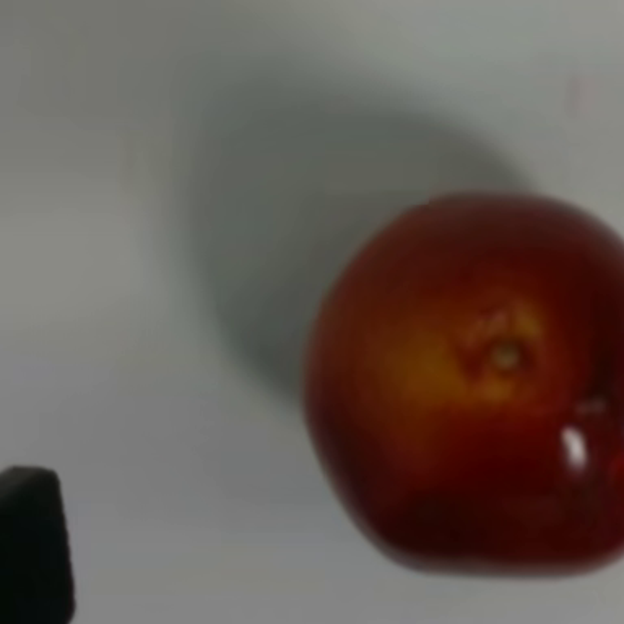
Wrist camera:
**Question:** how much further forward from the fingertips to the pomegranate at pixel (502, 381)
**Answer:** 2.7 cm ahead.

